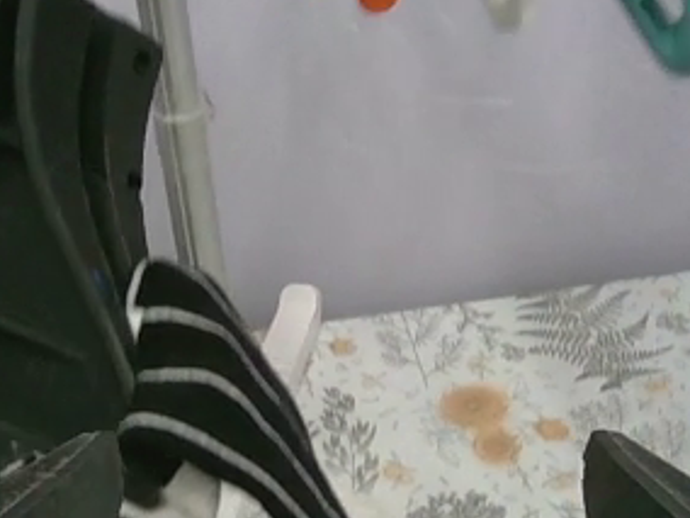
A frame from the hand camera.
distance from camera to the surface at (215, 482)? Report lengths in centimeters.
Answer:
21.4 centimeters
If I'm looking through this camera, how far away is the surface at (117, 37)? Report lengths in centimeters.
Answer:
24.4 centimeters
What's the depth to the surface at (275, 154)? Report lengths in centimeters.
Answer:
70.7 centimeters
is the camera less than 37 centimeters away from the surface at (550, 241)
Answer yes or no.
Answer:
No
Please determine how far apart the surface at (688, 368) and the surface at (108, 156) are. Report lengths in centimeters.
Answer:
50.3 centimeters
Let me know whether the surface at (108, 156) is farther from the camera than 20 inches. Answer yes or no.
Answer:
No
